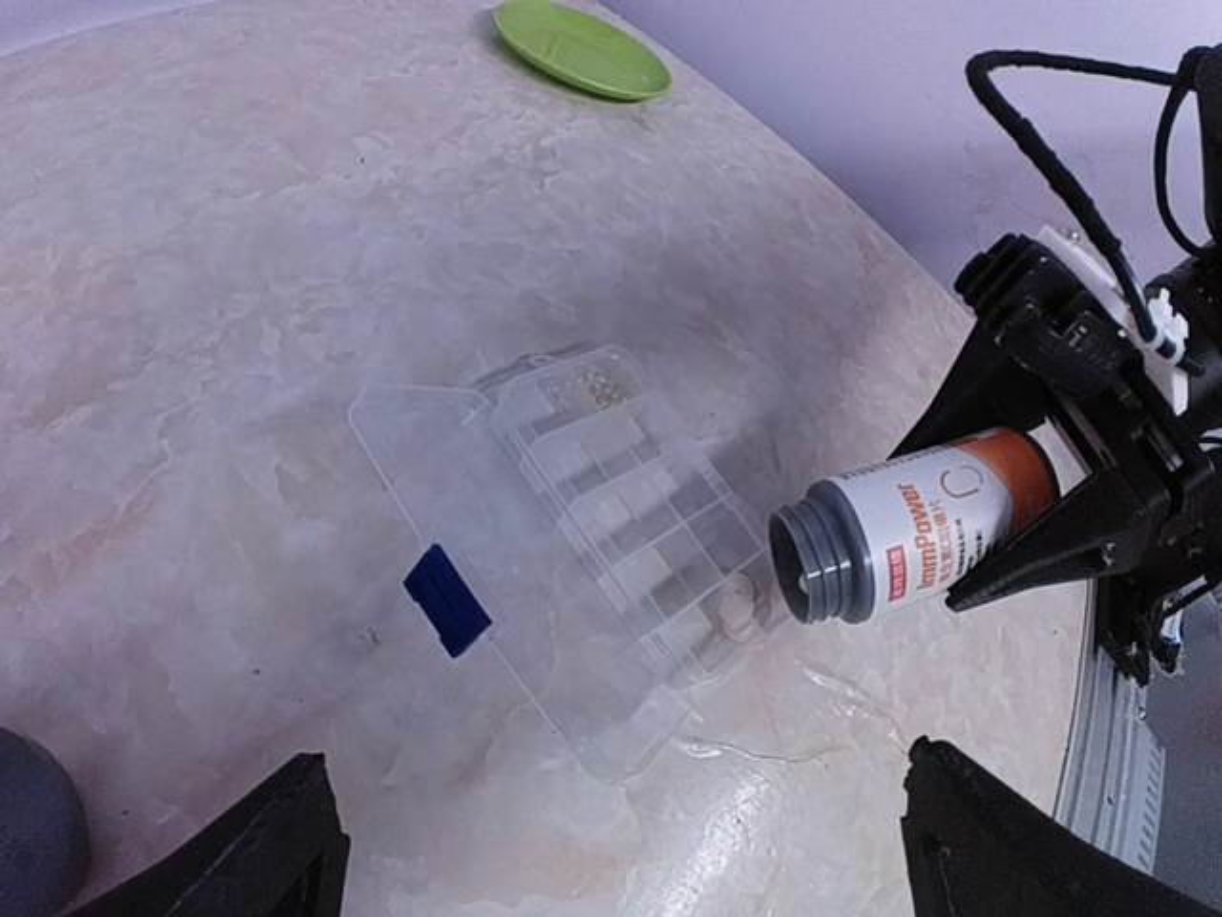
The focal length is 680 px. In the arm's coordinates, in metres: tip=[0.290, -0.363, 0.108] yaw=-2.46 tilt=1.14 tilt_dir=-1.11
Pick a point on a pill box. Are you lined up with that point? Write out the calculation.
Pill box: pixel (640, 545)
Where the gripper would land if lowered straight down: (468, 835)
Error right in the image ≈ 0.056 m
Error up in the image ≈ 0.108 m
Image right, in the arm's axes = (cos(yaw), sin(yaw)) = (cos(-2.46), sin(-2.46)) = (-0.777, -0.630)
Image up, in the arm's axes = (-sin(yaw), cos(yaw)) = (0.630, -0.777)
Move = error right * image right + error up * image up = 0.056 * (-0.777, -0.630) + 0.108 * (0.630, -0.777) = (0.025, -0.119) m
Goal = tip + move = (0.290, -0.363) + (0.025, -0.119) = (0.315, -0.482) m
Length of the move = sqrt(0.025^2 + (-0.119)^2) = 0.122 m
Lined up (within 0.02 m)? 0.122 >= 0.02, so no
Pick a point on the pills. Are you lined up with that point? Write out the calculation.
Pills: pixel (589, 388)
Where the gripper would land if lowered straight down: (468, 835)
Error right in the image ≈ 0.034 m
Error up in the image ≈ 0.175 m
Image right, in the arm's axes = (cos(yaw), sin(yaw)) = (cos(-2.46), sin(-2.46)) = (-0.777, -0.630)
Image up, in the arm's axes = (-sin(yaw), cos(yaw)) = (0.630, -0.777)
Move = error right * image right + error up * image up = 0.034 * (-0.777, -0.630) + 0.175 * (0.630, -0.777) = (0.084, -0.157) m
Goal = tip + move = (0.290, -0.363) + (0.084, -0.157) = (0.374, -0.520) m
Length of the move = sqrt(0.084^2 + (-0.157)^2) = 0.178 m
Lined up (within 0.02 m)? 0.178 >= 0.02, so no
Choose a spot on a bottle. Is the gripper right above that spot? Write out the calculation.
Bottle: pixel (913, 530)
Where the gripper would land if lowered straight down: (468, 835)
Error right in the image ≈ 0.108 m
Error up in the image ≈ 0.080 m
Image right, in the arm's axes = (cos(yaw), sin(yaw)) = (cos(-2.46), sin(-2.46)) = (-0.777, -0.630)
Image up, in the arm's axes = (-sin(yaw), cos(yaw)) = (0.630, -0.777)
Move = error right * image right + error up * image up = 0.108 * (-0.777, -0.630) + 0.080 * (0.630, -0.777) = (-0.034, -0.130) m
Goal = tip + move = (0.290, -0.363) + (-0.034, -0.130) = (0.256, -0.493) m
Length of the move = sqrt((-0.034)^2 + (-0.130)^2) = 0.134 m
Lined up (within 0.02 m)? 0.134 >= 0.02, so no
